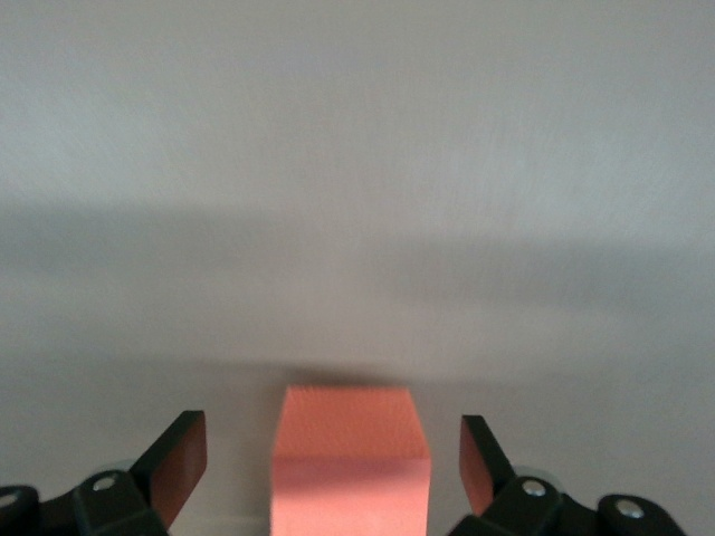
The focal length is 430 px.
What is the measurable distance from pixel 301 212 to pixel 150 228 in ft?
0.226

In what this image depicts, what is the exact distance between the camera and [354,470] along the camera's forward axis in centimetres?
15.2

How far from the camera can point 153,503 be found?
4.43 inches

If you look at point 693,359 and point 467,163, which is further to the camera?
point 693,359

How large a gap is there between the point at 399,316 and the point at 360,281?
0.083ft

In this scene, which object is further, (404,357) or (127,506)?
(404,357)

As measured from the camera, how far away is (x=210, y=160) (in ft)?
0.632

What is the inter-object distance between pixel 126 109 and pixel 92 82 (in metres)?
0.018

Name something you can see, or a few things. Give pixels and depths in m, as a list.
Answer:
- orange block (352, 458): 0.152 m

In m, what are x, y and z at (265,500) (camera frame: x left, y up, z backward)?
(0.049, -0.116, -0.220)

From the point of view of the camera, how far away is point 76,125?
7.39 inches

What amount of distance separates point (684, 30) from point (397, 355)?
0.649ft

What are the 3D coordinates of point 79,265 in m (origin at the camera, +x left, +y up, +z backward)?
(0.129, 0.003, -0.197)

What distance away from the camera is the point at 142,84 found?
0.612 ft

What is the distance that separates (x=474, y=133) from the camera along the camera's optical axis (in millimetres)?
197

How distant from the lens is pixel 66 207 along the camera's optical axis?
193 mm

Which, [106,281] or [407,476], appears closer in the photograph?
[407,476]

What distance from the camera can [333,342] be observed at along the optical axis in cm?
20.8
